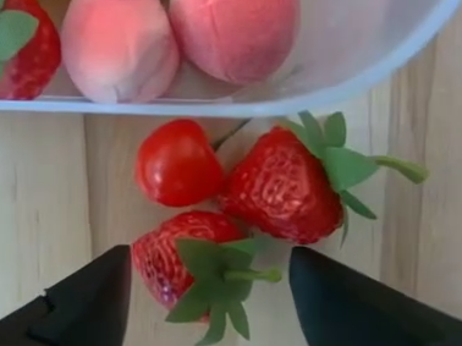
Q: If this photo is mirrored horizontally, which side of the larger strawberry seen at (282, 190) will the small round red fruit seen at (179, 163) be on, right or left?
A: Right.
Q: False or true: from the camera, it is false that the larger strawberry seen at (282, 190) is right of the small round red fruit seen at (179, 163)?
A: False.
